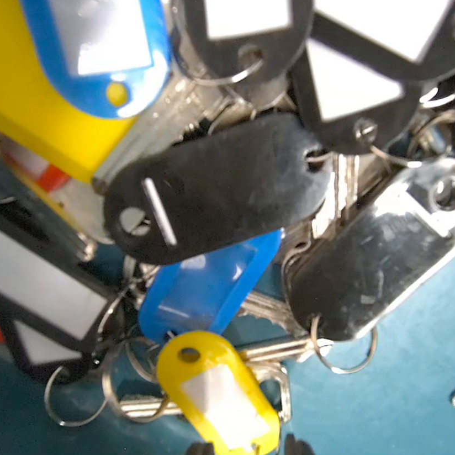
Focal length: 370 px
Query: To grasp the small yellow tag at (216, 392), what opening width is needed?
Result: 0.9 in
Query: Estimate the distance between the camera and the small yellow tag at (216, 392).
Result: 4.0 in
